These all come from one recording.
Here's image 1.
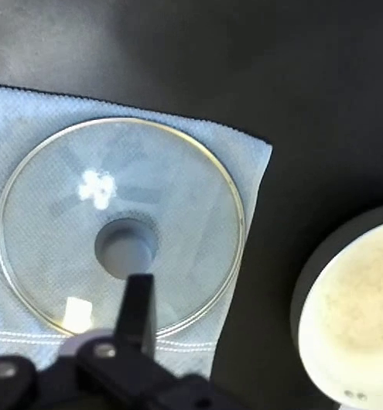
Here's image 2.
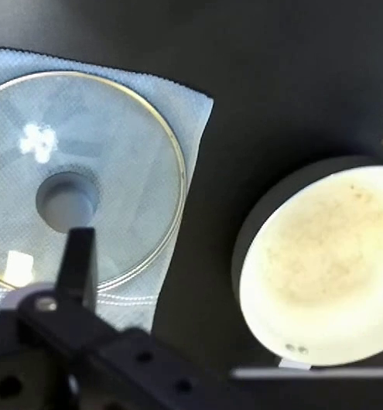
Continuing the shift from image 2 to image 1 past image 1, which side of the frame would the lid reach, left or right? right
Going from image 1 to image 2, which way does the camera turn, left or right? right
